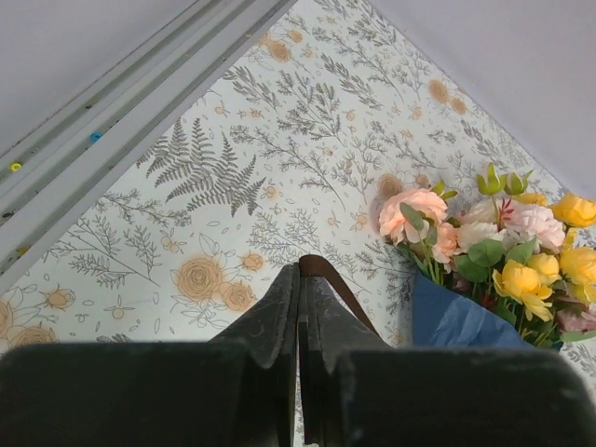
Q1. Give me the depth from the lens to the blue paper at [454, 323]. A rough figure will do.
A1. 41 centimeters

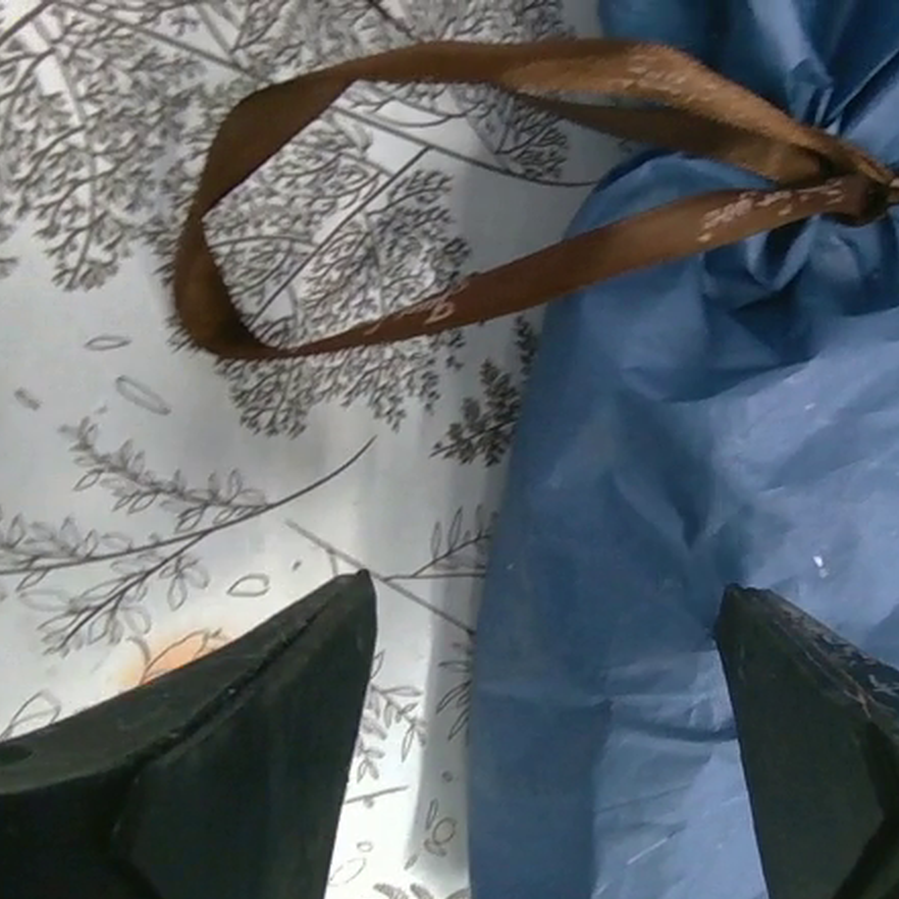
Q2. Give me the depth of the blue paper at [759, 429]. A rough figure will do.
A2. 14 centimeters

